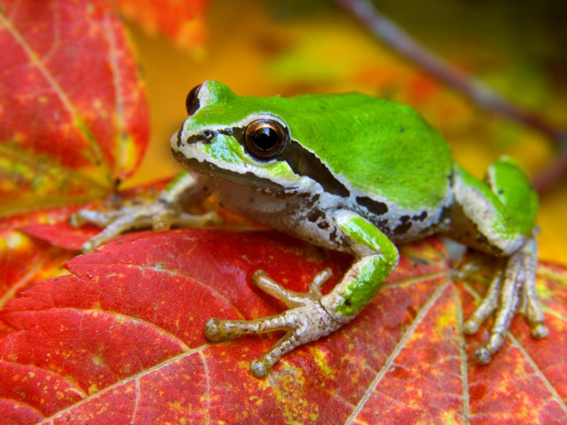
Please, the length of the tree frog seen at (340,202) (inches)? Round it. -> 2 inches
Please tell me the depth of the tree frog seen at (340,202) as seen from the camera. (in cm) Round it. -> 9 centimeters
